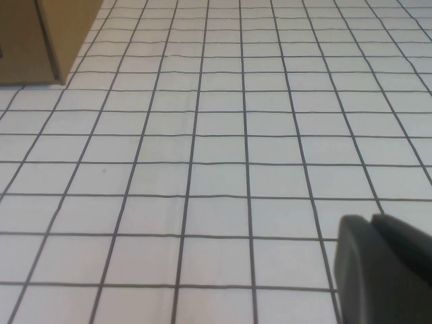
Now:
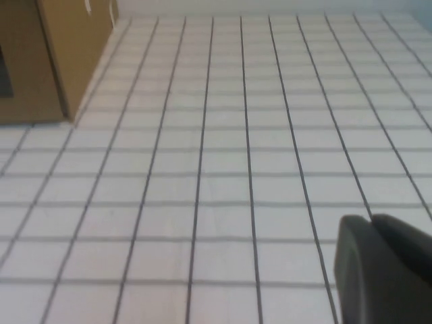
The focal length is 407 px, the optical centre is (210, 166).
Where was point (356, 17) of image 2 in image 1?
out of view
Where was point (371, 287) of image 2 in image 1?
on the gripper
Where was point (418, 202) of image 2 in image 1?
out of view
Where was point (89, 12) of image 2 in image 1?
out of view
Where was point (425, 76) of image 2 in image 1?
out of view
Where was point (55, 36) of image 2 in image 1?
out of view
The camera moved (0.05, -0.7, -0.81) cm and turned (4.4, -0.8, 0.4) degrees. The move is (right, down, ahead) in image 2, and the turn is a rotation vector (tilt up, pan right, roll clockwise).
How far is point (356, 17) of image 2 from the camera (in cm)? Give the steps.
In image 1: out of view, so can't triangulate
Depth by eye ~ 71.3 cm
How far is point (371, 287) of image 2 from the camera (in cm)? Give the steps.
In image 1: it moves with the camera, so can't triangulate
Depth by eye ~ 7.9 cm
